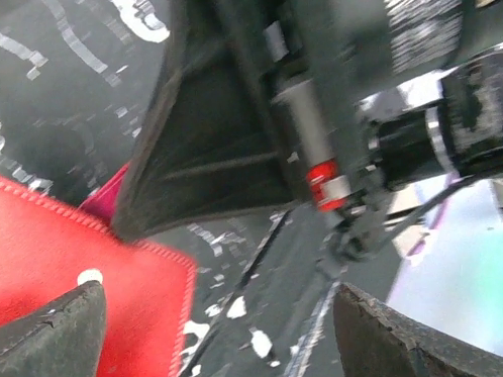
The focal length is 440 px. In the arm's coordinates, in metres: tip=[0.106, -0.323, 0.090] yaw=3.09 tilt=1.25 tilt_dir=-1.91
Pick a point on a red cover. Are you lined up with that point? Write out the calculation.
Red cover: pixel (26, 242)
Spot straight below the gripper: (133, 306)
Gap right in the picture ≈ -0.049 m
Gap up in the picture ≈ 0.019 m
Picture right, in the arm's axes = (cos(yaw), sin(yaw)) = (cos(3.09), sin(3.09)) = (-0.999, 0.052)
Picture up, in the arm's axes = (-sin(yaw), cos(yaw)) = (-0.052, -0.999)
Move = gap right × picture right + gap up × picture up = -0.049 × (-0.999, 0.052) + 0.019 × (-0.052, -0.999) = (0.048, -0.022) m
New position = tip + move = (0.106, -0.323) + (0.048, -0.022) = (0.154, -0.345) m
Distance to move = √(0.048² + (-0.022)²) = 0.053 m
Lined up (within 0.02 m)? 0.053 ≥ 0.02, so no
